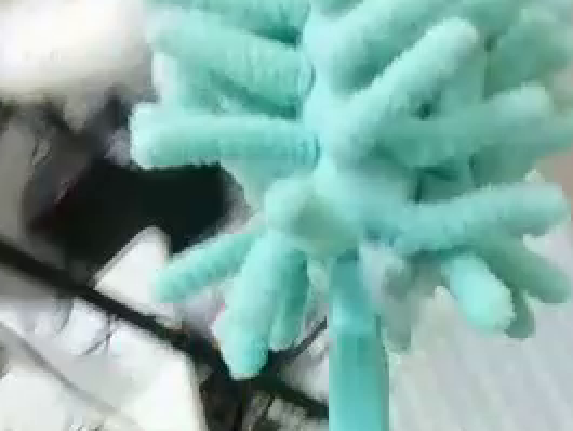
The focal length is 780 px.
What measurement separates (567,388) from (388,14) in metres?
0.739

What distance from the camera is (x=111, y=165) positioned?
90.19 inches

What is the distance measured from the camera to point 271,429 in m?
0.975

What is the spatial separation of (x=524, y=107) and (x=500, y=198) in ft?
0.043

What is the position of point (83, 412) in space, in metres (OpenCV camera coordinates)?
(-0.300, 0.280, 1.092)

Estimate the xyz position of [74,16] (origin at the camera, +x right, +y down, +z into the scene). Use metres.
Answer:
(-0.242, -0.234, 0.863)

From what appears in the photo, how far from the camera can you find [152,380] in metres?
1.039

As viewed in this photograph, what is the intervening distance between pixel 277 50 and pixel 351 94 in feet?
0.043

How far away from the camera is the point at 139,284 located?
1.158 m

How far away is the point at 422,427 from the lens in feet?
2.773

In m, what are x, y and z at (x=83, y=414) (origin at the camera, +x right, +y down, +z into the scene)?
(-0.301, 0.283, 1.091)

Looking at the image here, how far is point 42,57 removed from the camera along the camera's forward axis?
0.871 meters

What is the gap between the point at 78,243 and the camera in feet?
7.849

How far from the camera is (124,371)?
1.073 m

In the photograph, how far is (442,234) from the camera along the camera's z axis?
0.104m
